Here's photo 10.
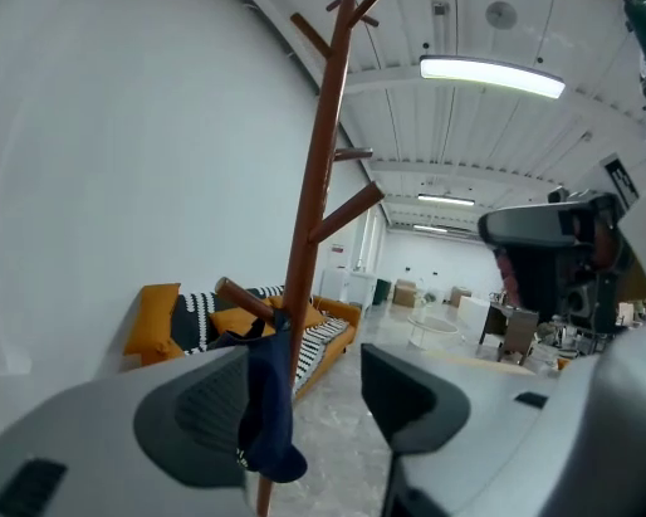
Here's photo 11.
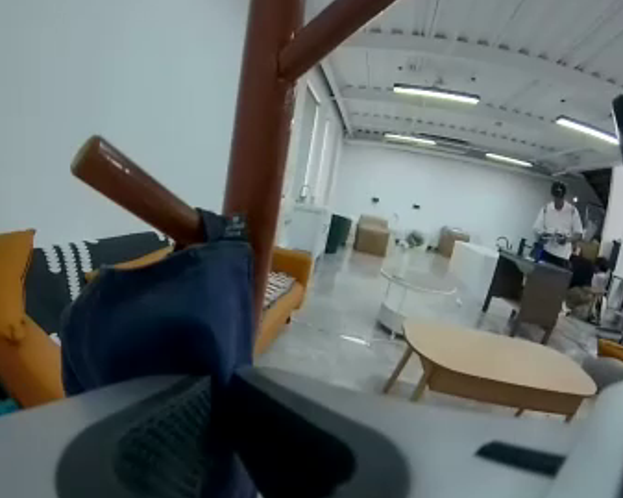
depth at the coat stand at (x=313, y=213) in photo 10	211 millimeters.
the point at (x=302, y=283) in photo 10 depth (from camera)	211 millimeters.
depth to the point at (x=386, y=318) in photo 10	3311 millimeters.
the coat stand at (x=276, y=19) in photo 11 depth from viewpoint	126 millimeters.
